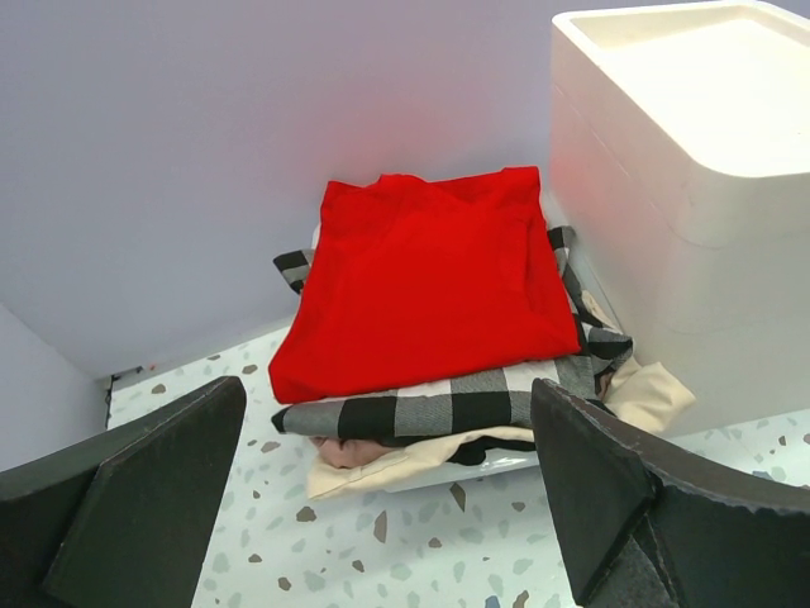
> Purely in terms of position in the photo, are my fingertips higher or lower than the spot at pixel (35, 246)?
lower
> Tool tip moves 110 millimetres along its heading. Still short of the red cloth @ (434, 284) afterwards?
yes
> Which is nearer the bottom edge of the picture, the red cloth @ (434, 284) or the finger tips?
the finger tips
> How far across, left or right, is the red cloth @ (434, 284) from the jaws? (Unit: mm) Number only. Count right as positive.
30
